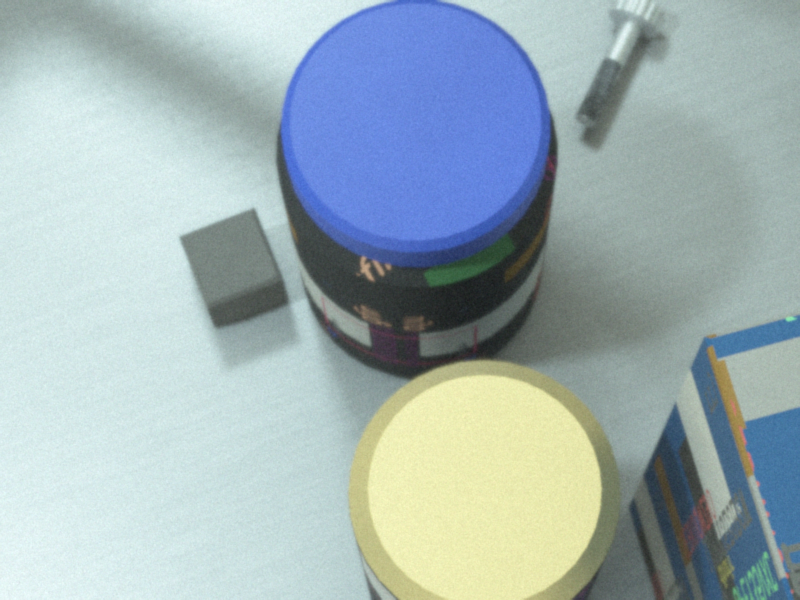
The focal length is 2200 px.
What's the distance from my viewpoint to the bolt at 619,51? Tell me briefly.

58.0 centimetres from the camera.

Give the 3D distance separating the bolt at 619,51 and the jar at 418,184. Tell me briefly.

Around 13.5 centimetres.

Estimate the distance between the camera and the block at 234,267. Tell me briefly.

About 55.5 centimetres.

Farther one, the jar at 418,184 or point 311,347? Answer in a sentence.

The more distant is point 311,347.

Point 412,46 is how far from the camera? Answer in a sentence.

That's 47.2 centimetres.

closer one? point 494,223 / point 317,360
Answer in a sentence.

Point 494,223 is closest.

